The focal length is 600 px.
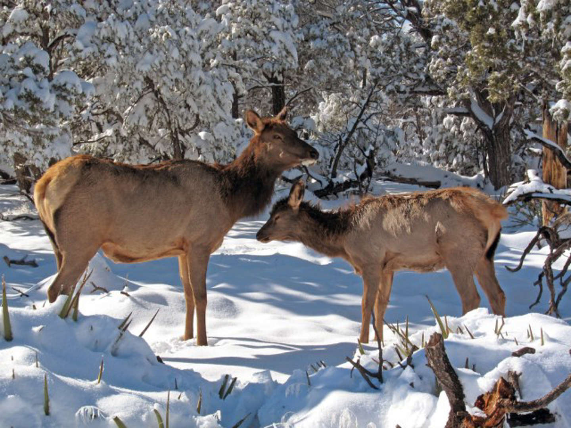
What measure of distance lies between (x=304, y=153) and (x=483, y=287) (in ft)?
8.87

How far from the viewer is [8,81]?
13.4m

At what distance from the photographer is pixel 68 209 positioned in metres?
6.22

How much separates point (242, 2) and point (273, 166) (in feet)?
45.0

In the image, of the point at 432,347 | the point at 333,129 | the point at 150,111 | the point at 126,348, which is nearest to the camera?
the point at 432,347

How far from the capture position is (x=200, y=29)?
768 inches

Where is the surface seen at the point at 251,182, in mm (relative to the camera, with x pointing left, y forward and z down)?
(425, 7543, -390)

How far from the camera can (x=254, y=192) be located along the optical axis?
24.7ft

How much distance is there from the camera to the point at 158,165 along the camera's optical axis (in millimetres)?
7109

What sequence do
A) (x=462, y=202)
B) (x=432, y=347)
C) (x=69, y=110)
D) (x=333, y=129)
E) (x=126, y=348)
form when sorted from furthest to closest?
(x=333, y=129) → (x=69, y=110) → (x=462, y=202) → (x=126, y=348) → (x=432, y=347)

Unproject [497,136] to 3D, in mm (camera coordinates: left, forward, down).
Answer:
(-7729, 21969, -2847)

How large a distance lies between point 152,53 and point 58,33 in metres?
3.61

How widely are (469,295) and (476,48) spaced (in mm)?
5716

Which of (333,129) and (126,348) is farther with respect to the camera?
(333,129)

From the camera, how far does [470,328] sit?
13.0 feet

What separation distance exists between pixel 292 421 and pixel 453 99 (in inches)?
689

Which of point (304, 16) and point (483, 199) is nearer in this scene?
point (483, 199)

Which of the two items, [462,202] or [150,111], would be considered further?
[150,111]

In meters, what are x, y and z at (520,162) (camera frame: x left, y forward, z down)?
(-10.48, 26.86, -2.29)

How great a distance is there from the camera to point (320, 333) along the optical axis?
686 cm

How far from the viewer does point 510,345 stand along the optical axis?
3.32 meters

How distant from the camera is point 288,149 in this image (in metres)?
7.66

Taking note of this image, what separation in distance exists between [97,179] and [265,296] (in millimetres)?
3106
